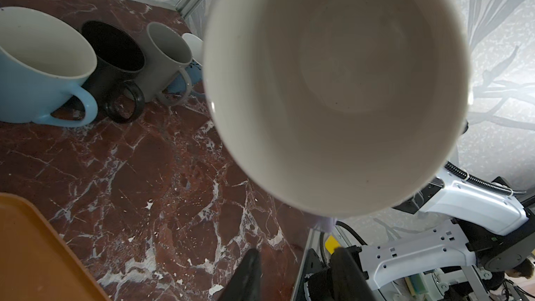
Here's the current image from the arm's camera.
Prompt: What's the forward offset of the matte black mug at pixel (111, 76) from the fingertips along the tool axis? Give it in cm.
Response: I'd say 25.3 centimetres.

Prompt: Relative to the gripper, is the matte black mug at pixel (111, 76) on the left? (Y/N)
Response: Y.

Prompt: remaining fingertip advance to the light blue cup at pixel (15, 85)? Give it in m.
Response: 0.164 metres from the fingertips.

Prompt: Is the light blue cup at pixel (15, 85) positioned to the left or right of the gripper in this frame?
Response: Easy: left.

